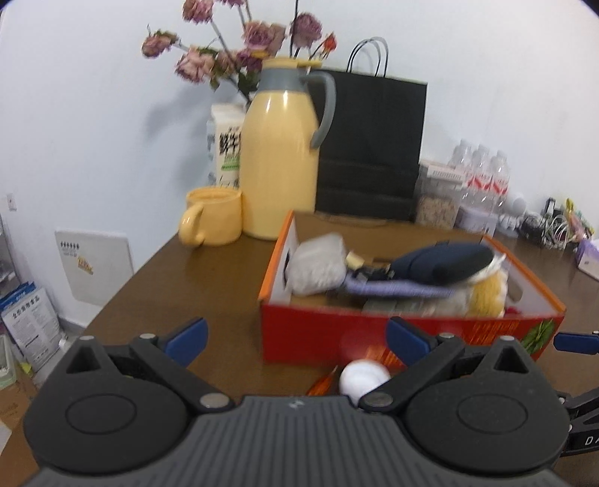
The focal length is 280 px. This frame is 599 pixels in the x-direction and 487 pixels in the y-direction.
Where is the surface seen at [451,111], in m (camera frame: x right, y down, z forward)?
(0.399, -0.359, 0.579)

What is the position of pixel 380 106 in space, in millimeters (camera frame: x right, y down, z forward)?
(172, -297, 508)

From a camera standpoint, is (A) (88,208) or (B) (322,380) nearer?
(B) (322,380)

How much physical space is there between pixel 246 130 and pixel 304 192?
0.14 meters

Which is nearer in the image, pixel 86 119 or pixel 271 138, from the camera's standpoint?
pixel 271 138

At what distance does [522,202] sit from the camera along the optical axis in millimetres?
588

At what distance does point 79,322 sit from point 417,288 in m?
1.45

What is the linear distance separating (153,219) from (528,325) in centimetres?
89.6

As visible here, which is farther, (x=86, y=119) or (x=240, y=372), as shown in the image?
(x=86, y=119)

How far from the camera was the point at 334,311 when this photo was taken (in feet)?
0.66

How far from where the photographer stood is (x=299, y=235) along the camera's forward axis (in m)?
0.42

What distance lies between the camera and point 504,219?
25.32 inches

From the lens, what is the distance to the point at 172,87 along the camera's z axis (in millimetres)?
603

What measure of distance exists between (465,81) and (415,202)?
14.98 inches

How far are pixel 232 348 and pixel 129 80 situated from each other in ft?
2.62

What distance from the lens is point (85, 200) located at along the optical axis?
75.8cm

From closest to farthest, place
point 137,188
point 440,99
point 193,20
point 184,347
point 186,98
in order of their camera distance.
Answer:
1. point 184,347
2. point 193,20
3. point 440,99
4. point 186,98
5. point 137,188

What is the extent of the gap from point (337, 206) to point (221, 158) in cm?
26.4

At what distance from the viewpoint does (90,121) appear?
0.64 m

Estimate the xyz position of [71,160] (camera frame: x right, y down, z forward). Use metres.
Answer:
(-0.782, -0.312, 0.696)

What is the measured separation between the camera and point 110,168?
2.319 feet

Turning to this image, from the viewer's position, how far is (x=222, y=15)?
0.51 metres

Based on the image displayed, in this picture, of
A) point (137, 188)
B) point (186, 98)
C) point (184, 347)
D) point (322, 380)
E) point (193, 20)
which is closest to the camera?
point (184, 347)
